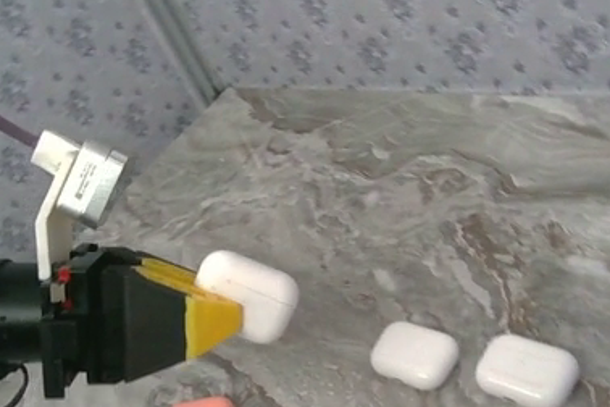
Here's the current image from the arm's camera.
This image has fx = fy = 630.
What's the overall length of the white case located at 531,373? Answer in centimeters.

5.8

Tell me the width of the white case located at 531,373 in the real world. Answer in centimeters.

4.1

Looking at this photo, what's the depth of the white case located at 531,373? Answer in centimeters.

39.2

